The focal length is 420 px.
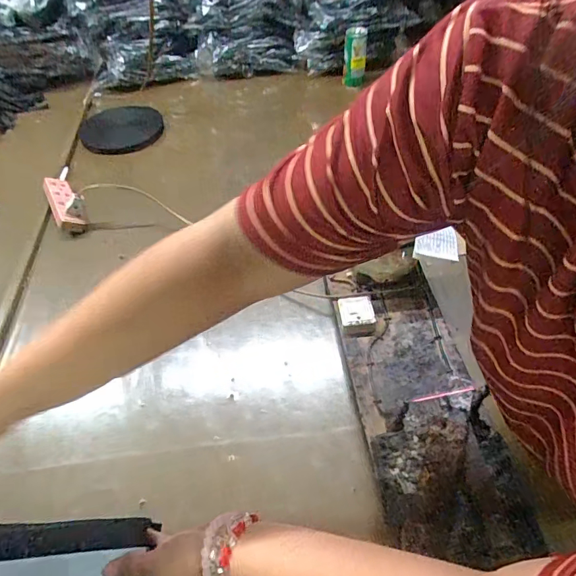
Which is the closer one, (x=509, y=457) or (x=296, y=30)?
(x=509, y=457)

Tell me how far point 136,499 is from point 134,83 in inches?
38.61

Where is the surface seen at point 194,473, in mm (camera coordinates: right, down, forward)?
(-113, 222, 507)

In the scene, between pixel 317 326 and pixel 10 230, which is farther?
pixel 10 230

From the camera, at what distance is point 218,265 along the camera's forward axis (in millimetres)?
325

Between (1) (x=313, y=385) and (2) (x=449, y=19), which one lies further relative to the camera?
(1) (x=313, y=385)

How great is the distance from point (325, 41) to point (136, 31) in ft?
1.463

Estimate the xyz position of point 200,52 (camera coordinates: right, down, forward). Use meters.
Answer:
(-0.218, -0.584, 1.048)

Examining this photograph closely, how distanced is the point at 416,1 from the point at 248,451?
1.091 m

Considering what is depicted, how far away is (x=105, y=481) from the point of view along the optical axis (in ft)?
1.665

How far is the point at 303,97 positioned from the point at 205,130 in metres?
0.270

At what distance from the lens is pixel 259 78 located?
1088mm

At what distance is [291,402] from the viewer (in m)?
0.564

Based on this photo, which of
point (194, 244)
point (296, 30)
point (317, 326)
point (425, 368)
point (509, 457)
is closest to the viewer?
point (194, 244)

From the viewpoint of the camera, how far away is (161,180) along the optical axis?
3.415 feet

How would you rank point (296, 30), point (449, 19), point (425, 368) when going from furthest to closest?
point (296, 30), point (425, 368), point (449, 19)

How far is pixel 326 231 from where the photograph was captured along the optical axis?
28.4cm

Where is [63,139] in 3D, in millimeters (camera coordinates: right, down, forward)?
(-560, -371, 1054)

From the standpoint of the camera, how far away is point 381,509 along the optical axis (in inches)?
18.66

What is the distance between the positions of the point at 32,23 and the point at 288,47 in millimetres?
578

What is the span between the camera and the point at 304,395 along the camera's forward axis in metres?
0.570

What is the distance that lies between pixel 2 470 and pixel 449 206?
580 millimetres

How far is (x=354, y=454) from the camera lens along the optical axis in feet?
1.684
